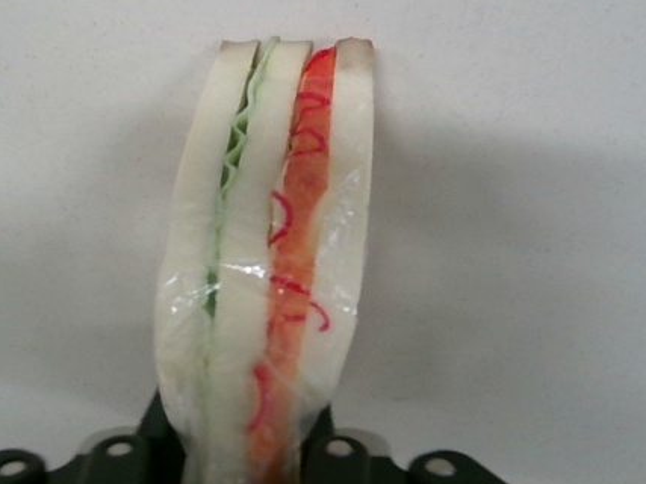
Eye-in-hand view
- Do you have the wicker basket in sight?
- No.
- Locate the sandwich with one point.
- (265, 280)
